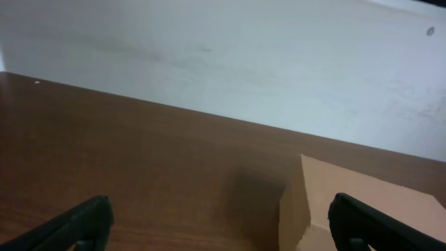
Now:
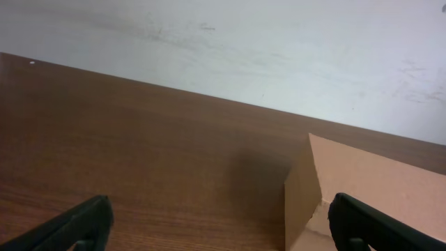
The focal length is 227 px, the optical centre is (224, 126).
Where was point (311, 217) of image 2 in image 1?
[301, 238]
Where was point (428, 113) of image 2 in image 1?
[419, 130]
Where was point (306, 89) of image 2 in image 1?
[301, 107]
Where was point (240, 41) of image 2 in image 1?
[236, 62]
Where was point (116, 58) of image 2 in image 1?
[118, 77]
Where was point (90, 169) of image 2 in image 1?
[92, 190]
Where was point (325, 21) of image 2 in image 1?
[317, 43]
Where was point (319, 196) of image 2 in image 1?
[308, 219]
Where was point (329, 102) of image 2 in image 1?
[323, 119]
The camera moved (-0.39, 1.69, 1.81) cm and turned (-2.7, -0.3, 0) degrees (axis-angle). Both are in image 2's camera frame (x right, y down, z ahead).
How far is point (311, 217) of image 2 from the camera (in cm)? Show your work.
In image 1: (301, 238)
Lens distortion: small
Corrected for the turn = (301, 238) rotated by (2.7, 0.3, 0) degrees = (301, 225)
Disparity in x = 301 − 311 = -10 px
Pixels from centre = 301 − 224 = 77 px
Depth = (focal length × move right − pixels from centre × move ahead) / disparity = (227 × (-0.39) − 77 × 1.81) / (-10) = (-88.53 − 139.37) / (-10) = -227.9 / (-10) = 22.8 cm
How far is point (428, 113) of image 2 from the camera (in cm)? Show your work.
In image 1: (419, 130)
Lens distortion: small
Corrected for the turn = (419, 130) rotated by (2.7, 0.3, 0) degrees = (421, 119)
Disparity in x = 421 − 428 = -7 px, too small to triangulate
Depth by eye ≈ 64.6 cm
